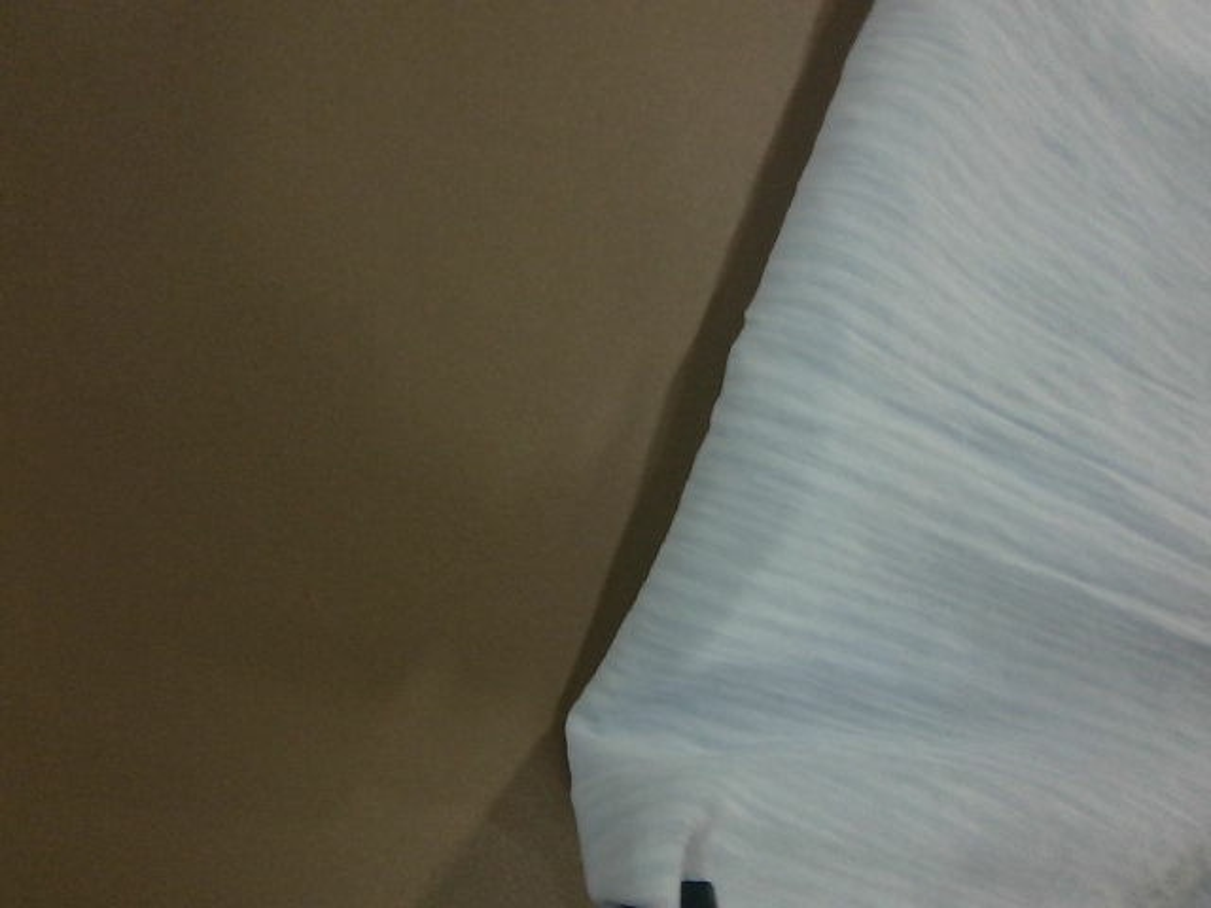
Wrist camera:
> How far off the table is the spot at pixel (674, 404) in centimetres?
Roughly 0.0 cm
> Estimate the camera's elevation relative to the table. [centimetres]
Roughly 17.0 cm
